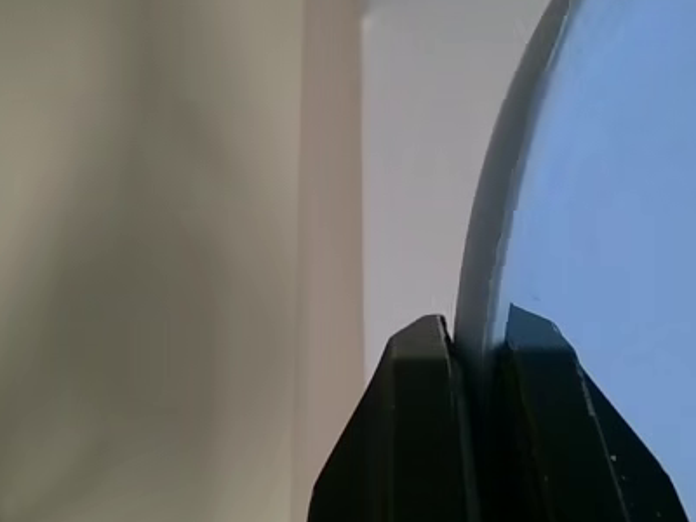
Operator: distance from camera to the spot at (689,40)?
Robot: ~12.7 centimetres
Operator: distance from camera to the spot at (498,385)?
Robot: ~7.5 centimetres
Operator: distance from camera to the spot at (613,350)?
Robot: ~11.9 centimetres
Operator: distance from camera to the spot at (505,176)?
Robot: ~7.9 centimetres
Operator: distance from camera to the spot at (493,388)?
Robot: ~7.6 centimetres
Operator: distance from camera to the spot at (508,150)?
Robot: ~8.0 centimetres
